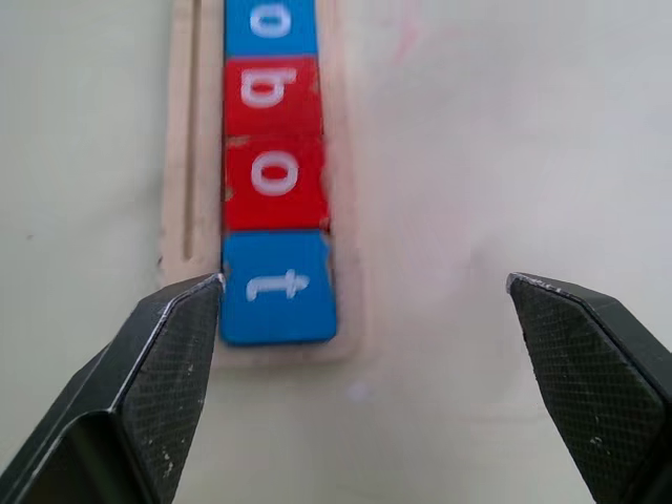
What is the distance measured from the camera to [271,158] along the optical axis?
0.13 m

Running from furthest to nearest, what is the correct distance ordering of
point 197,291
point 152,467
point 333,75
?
1. point 333,75
2. point 197,291
3. point 152,467

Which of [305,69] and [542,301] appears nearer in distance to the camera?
[542,301]

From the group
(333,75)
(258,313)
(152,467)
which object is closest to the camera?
(152,467)

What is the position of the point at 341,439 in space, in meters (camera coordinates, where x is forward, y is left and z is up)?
(0.118, -0.003, -0.054)

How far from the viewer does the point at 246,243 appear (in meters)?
0.12

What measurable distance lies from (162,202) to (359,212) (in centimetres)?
6.5

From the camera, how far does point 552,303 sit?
0.08 meters

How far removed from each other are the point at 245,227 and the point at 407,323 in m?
0.06

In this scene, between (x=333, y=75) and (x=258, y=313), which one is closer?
(x=258, y=313)

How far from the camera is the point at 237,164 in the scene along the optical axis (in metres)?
0.13

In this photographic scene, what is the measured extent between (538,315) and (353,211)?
2.60 inches

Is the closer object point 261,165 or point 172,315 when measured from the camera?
point 172,315

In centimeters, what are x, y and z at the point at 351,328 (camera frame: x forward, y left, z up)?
(12.6, -0.6, -2.3)

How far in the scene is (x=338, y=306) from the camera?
0.414 ft

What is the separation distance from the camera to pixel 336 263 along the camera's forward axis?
12.9cm

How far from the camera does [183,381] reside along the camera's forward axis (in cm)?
7.4

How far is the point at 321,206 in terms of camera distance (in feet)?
0.42

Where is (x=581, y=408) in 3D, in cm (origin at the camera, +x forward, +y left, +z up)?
(7.3, -4.5, -2.8)

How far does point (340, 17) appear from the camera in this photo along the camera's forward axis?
15.7cm

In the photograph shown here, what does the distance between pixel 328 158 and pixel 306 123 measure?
0.044ft

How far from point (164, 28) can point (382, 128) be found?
0.301 feet

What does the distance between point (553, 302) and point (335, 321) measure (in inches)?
2.28
